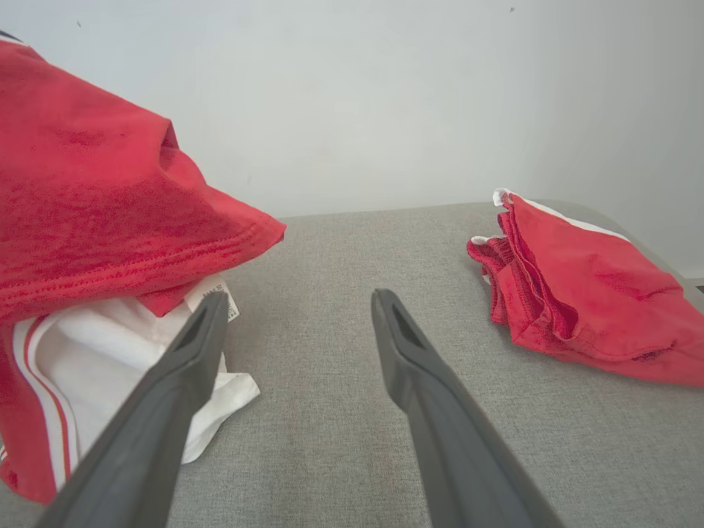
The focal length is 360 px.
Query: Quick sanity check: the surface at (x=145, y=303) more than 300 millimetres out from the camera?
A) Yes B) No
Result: B
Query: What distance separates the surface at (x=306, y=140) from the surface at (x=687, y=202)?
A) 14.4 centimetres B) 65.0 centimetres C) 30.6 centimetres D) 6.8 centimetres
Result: B
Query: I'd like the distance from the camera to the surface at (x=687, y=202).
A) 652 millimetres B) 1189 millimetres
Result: A
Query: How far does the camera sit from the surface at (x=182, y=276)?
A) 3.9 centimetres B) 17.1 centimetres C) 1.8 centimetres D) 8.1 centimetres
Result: B
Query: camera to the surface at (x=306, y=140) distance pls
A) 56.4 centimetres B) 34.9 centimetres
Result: A
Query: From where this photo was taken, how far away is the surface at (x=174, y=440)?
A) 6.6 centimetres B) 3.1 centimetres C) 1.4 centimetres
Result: A
